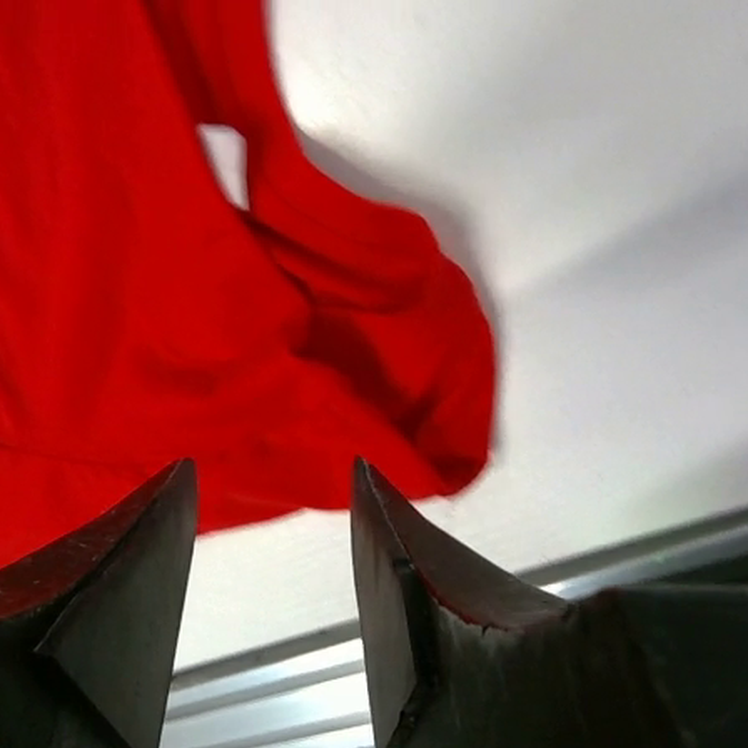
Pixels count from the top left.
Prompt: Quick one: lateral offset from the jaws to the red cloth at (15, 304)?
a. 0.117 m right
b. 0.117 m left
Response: b

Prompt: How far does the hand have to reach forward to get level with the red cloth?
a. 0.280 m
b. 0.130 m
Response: b

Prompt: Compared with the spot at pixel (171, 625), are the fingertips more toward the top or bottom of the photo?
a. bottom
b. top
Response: b

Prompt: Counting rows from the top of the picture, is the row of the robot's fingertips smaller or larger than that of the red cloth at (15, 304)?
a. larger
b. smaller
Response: a

